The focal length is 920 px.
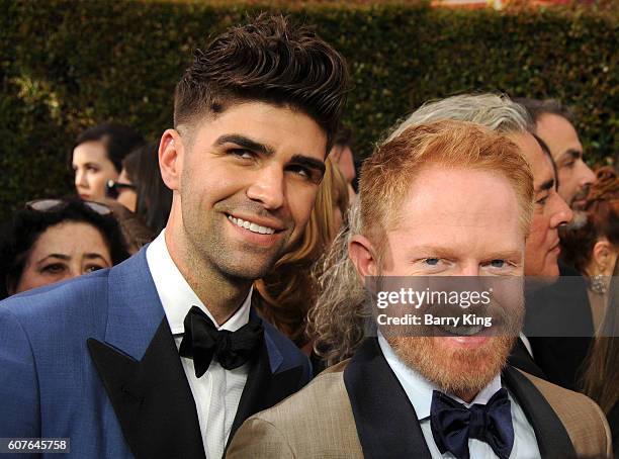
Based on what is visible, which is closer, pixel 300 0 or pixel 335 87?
pixel 335 87

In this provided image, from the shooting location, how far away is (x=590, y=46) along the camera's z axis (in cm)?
841

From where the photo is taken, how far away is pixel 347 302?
2.88 metres

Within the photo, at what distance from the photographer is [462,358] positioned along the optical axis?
215cm

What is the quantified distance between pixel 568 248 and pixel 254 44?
2.81 metres

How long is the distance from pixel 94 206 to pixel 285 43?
175 centimetres

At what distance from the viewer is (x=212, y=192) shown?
2.55 m

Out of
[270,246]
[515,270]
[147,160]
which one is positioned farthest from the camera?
[147,160]

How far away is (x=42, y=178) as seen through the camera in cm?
875

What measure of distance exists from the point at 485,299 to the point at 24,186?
284 inches

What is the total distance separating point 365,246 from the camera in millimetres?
2336

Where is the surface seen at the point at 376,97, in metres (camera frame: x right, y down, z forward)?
(0.64, -1.26, 8.84)

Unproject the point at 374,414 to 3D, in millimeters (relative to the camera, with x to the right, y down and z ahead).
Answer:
(154, 437, 2188)

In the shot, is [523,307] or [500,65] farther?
[500,65]

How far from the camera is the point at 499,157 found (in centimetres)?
227

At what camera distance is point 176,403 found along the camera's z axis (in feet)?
8.12

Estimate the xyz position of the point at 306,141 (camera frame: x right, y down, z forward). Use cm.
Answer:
(-1, -25, 261)

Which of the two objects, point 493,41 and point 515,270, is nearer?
point 515,270

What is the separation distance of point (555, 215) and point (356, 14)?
5517mm

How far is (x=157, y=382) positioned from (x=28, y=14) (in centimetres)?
682

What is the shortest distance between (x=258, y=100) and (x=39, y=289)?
0.82 m

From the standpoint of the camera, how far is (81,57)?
8641 mm

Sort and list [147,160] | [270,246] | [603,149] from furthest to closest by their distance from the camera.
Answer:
1. [603,149]
2. [147,160]
3. [270,246]
